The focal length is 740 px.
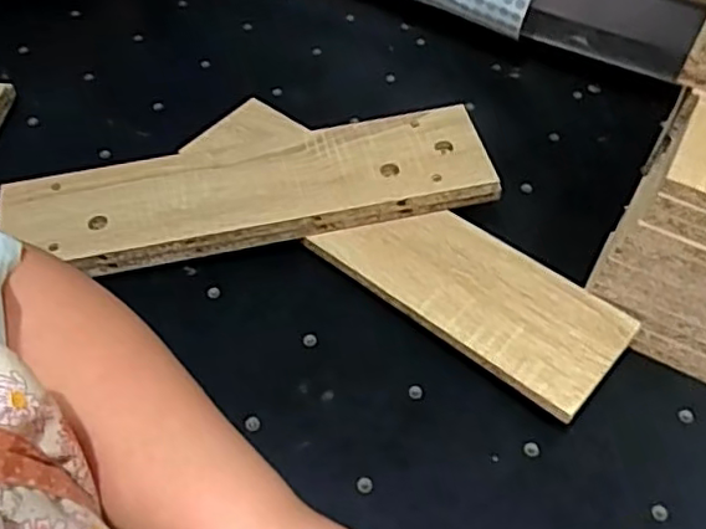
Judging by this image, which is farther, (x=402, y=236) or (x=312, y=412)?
(x=402, y=236)

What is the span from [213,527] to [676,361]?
14.94 inches

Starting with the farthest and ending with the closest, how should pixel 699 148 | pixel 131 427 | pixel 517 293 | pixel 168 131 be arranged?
pixel 168 131 > pixel 517 293 > pixel 699 148 > pixel 131 427

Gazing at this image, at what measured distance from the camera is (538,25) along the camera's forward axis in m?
0.729

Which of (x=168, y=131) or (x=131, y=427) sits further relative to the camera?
(x=168, y=131)

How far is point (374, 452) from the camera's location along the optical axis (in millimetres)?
478

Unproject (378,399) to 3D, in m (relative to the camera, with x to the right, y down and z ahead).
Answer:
(0.017, 0.091, 0.503)

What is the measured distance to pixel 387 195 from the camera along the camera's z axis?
568mm

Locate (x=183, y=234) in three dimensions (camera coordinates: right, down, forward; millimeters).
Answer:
(-125, -22, 539)

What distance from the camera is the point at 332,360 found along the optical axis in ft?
1.707

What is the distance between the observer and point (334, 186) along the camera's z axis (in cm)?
57.1

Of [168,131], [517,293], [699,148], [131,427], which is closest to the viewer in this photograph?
[131,427]

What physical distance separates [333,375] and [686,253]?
0.240 m

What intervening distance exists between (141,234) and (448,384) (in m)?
0.246

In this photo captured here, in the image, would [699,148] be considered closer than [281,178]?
Yes

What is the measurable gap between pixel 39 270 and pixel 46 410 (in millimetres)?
95

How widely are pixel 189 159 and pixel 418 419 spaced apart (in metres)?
0.275

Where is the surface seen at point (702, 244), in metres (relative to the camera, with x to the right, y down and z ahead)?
(0.213, -0.013, 0.464)

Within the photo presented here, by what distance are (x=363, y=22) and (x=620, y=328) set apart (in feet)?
1.492

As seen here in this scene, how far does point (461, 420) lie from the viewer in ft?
1.630

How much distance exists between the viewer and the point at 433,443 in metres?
0.485

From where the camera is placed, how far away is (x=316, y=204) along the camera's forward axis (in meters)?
0.549

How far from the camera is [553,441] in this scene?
492mm
